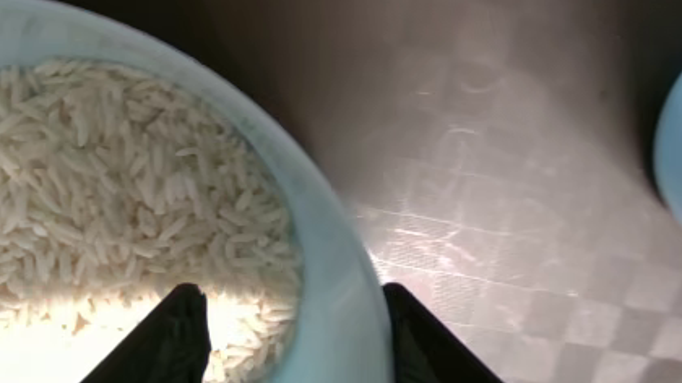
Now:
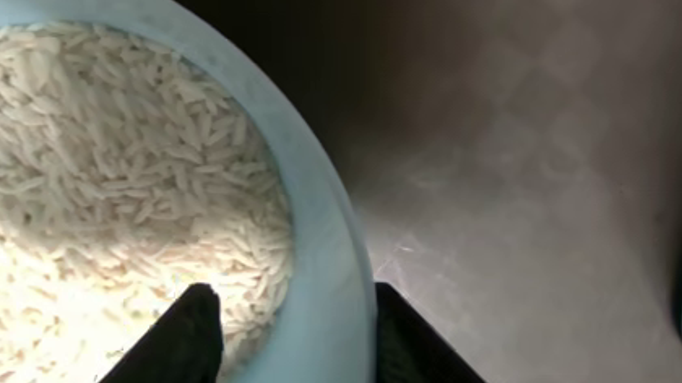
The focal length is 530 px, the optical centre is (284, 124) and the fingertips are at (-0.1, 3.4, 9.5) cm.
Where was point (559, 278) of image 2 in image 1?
[523, 189]
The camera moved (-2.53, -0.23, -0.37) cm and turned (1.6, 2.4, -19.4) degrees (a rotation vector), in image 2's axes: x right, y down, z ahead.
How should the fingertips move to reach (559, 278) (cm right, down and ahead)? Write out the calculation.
Match in image 1: (523, 189)
Lens distortion: small
With the camera's turn undone = (523, 189) rotated by (-1.6, -2.4, 19.4) degrees = (461, 274)
Parallax in x = 461 - 559 = -98 px
Pixels from centre = 461 - 284 = 177 px
Depth = (focal length * move right - pixels from centre * move ahead) / parallax = (530 * (-2.53) - 177 * (-0.37)) / (-98) = (-1340.9 - (-65.49)) / (-98) = -1275.41 / (-98) = 13.0 cm
Right of the camera = (x - centre x) * depth / focal length = (559 - 284) * 13.0 / 530 = 6.7 cm
Down from the camera = (y - centre y) * depth / focal length = (278 - 124) * 13.0 / 530 = 3.8 cm
From the fingertips = (right, down, depth) - fingertips = (6.7, 3.8, 13.0) - (-0.1, 3.4, 9.5) = (6.8, 0.4, 3.5) cm
Between the fingers? no
